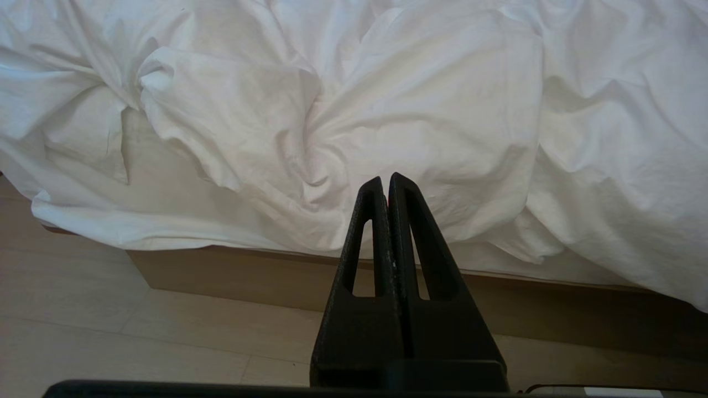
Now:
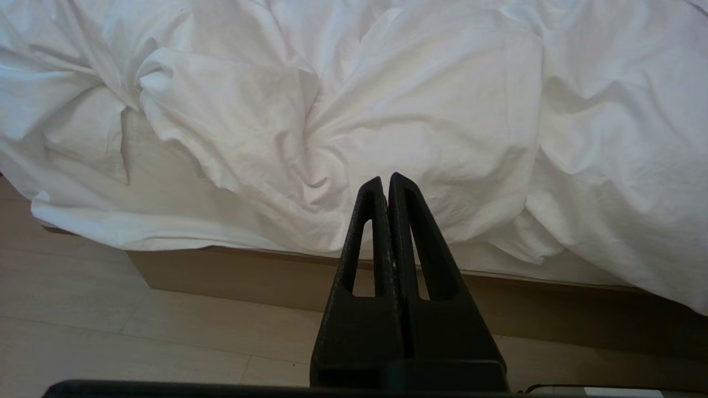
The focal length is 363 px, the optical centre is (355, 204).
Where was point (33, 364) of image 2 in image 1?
[33, 364]
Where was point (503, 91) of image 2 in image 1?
[503, 90]
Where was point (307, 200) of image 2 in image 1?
[308, 199]
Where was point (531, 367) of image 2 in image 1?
[531, 367]
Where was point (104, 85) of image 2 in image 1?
[104, 84]
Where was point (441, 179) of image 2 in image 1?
[441, 178]
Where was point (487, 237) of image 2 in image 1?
[487, 237]
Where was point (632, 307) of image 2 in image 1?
[632, 306]
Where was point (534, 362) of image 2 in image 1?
[534, 362]
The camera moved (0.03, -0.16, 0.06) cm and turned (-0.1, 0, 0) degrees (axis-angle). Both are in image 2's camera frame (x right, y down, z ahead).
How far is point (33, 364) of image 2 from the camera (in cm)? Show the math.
Same point in image 1: (33, 364)
Lens distortion: small
Corrected for the turn = (33, 364) rotated by (0.1, 0, 0) degrees = (33, 363)
Disparity in y = 363 - 364 = -1 px, too small to triangulate
Depth by eye ~ 83.6 cm
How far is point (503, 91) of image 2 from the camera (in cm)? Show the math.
Same point in image 1: (503, 90)
Lens distortion: small
Corrected for the turn = (503, 90) rotated by (0.1, 0, 0) degrees = (503, 89)
Disparity in y = 89 - 91 = -2 px, too small to triangulate
Depth by eye ~ 39.6 cm
